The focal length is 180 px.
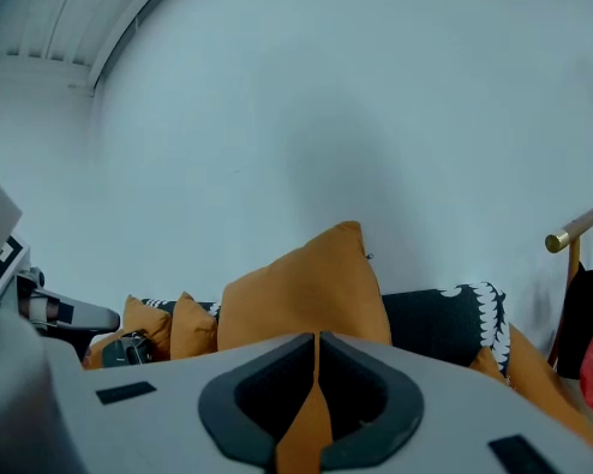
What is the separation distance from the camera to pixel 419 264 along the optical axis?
32.0 cm

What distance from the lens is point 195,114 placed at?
0.489 m

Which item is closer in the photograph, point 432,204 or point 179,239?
point 432,204

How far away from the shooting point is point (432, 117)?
0.260 m

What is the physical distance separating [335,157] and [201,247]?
48.5cm

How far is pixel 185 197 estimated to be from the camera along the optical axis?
1.820 ft

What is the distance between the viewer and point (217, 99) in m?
0.446

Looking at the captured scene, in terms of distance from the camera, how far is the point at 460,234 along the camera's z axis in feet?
0.905

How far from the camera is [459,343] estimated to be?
228 mm

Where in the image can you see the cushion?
(299, 283)

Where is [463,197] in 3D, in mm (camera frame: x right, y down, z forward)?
(322, -82, 263)

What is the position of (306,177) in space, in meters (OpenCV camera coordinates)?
(0.021, -0.132, 0.387)

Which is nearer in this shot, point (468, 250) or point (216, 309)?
point (468, 250)

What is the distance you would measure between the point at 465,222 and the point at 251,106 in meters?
0.562

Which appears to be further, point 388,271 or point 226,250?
point 226,250

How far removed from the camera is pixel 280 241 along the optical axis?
440mm

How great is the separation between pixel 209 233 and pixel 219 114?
348mm

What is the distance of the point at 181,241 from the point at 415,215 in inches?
27.89
